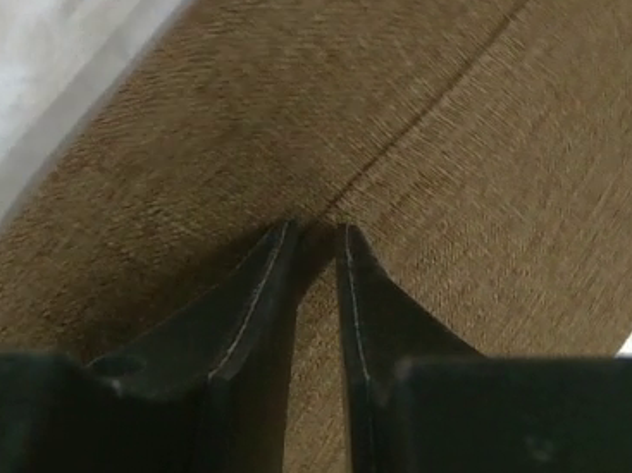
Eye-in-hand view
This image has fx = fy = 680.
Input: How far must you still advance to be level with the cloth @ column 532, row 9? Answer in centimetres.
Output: Around 4.5 centimeters.
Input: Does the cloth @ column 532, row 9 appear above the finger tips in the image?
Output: Yes.
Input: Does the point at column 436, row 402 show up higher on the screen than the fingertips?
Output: No.
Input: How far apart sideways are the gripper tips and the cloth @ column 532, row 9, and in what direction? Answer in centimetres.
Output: Right: 5.0 centimeters.
